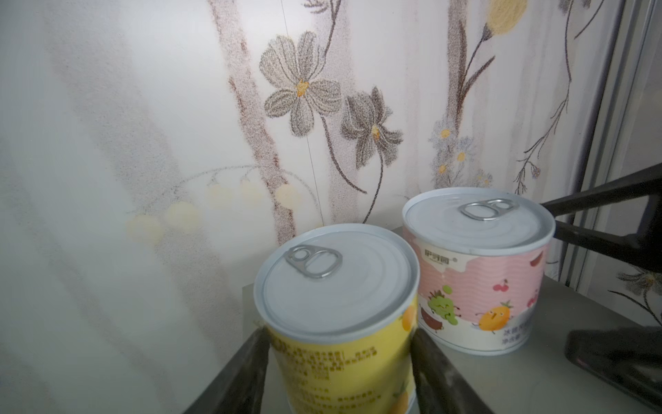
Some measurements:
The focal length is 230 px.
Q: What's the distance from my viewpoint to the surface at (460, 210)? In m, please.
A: 0.141 metres
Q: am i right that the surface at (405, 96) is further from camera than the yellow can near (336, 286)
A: Yes
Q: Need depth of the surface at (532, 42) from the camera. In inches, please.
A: 14.7 inches
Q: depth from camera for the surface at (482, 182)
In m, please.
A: 0.426 metres
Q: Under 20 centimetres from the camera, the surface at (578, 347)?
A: Yes
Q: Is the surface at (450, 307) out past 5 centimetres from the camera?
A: Yes
